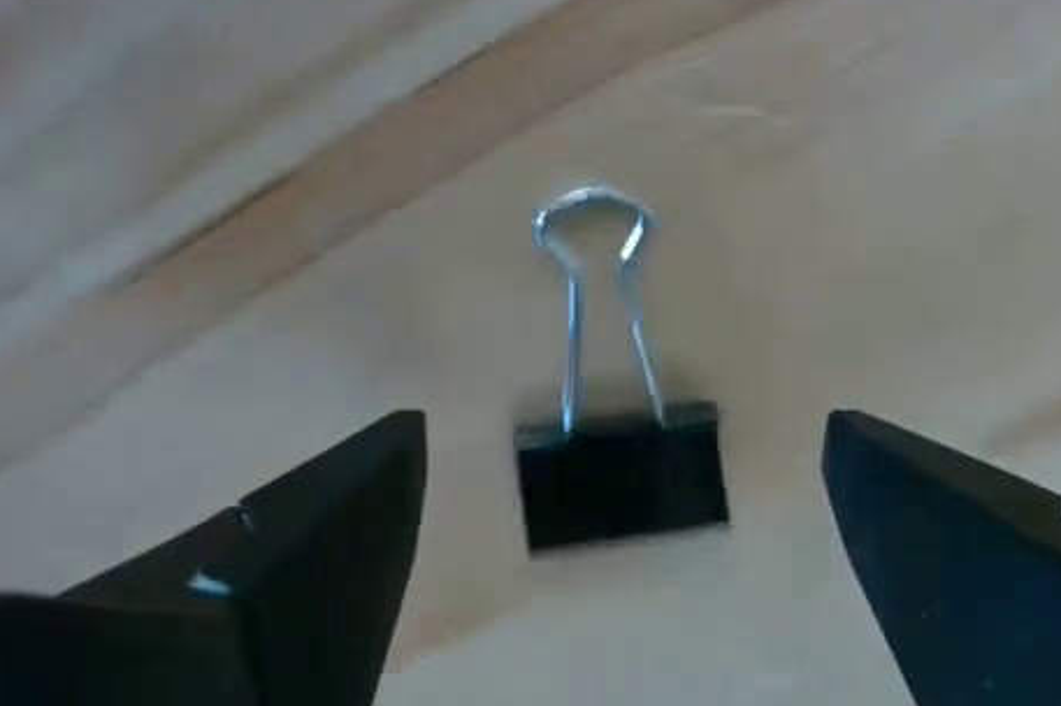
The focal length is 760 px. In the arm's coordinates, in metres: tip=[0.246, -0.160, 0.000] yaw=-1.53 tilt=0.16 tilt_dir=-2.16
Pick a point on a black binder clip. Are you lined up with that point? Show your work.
Black binder clip: at (618, 470)
Spot straight below the gripper: (618, 378)
Error right in the image ≈ 0.000 m
Error up in the image ≈ -0.020 m
Image right, in the arm's axes = (cos(yaw), sin(yaw)) = (cos(-1.53), sin(-1.53)) = (0.041, -0.999)
Image up, in the arm's axes = (-sin(yaw), cos(yaw)) = (0.999, 0.041)
Move = error right × image right + error up × image up = 0.000 × (0.041, -0.999) + (-0.020) × (0.999, 0.041) = (-0.020, -0.001) m
New position = tip + move = (0.246, -0.160) + (-0.020, -0.001) = (0.226, -0.161) m
Distance to move = √((-0.020)² + (-0.001)²) = 0.02002 m
Lined up (within 0.02 m)? 0.02002 ≥ 0.02, so no
